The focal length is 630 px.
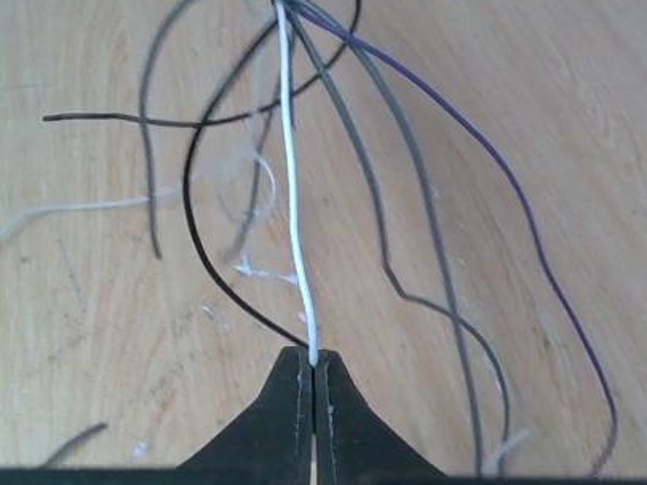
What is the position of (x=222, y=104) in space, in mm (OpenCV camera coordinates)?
(-67, -92, 430)

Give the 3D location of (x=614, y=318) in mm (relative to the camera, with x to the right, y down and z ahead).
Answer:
(170, 44, 359)

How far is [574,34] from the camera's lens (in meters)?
0.515

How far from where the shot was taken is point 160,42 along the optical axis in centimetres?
45.2

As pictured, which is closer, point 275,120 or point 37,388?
point 37,388

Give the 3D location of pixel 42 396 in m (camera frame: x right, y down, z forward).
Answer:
(-0.137, 0.075, 0.301)

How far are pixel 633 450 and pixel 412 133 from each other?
0.232m

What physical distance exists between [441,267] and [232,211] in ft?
0.421

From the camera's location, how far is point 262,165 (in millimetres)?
401

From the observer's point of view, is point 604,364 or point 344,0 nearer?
point 604,364

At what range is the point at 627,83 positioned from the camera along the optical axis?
0.485 metres

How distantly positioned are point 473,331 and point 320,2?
0.300 m

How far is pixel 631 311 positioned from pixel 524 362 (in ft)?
0.263

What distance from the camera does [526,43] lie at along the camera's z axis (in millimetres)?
501

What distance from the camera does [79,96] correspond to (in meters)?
0.421

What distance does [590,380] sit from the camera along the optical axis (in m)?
0.334

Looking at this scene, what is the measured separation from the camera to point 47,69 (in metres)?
0.433

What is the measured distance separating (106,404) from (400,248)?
184mm

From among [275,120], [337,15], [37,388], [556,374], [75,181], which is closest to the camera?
[37,388]

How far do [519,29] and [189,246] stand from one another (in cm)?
32.8

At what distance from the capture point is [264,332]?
1.092ft

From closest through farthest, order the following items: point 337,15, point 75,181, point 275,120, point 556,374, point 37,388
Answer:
point 37,388 → point 556,374 → point 75,181 → point 275,120 → point 337,15

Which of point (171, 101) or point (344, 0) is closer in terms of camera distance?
point (171, 101)
